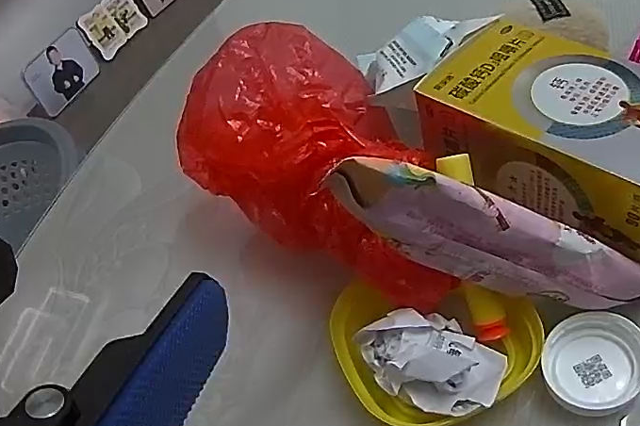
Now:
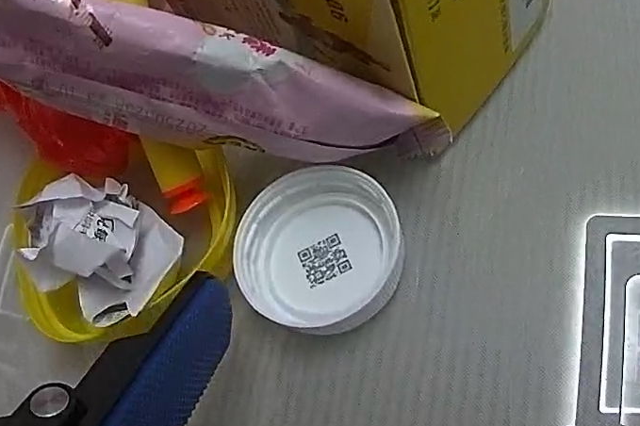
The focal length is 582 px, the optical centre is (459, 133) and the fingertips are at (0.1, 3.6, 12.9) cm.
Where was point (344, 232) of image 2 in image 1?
[603, 353]
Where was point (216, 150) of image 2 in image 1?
[526, 298]
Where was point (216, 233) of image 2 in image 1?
[523, 354]
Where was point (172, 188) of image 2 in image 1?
[487, 322]
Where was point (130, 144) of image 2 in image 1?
[454, 289]
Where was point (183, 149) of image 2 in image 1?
[502, 296]
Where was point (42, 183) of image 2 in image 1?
[379, 312]
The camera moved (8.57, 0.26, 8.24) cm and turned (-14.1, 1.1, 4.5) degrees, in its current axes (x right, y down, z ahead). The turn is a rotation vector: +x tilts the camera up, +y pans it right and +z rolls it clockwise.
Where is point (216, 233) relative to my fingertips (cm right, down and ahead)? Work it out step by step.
Same point in image 1: (523, 354)
Lens distortion: too large to triangulate
Estimated depth ≈ 13.7 cm
Right of the camera ≈ -6.2 cm
Down from the camera ≈ 2.5 cm
Offset = (right, down, depth) - fingertips = (-6.2, 2.5, 13.7) - (0.1, 3.6, 12.9) = (-6.3, -1.1, 0.8) cm
Between the fingers? no
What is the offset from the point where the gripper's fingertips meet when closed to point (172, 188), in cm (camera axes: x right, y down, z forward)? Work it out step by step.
Same point in image 1: (487, 322)
Lens distortion: too large to triangulate
Estimated depth ≈ 13.9 cm
Right of the camera ≈ -7.5 cm
Down from the camera ≈ 1.4 cm
Offset = (right, down, depth) - fingertips = (-7.5, 1.4, 13.9) - (0.1, 3.6, 12.9) = (-7.6, -2.2, 1.0) cm
Between the fingers? no
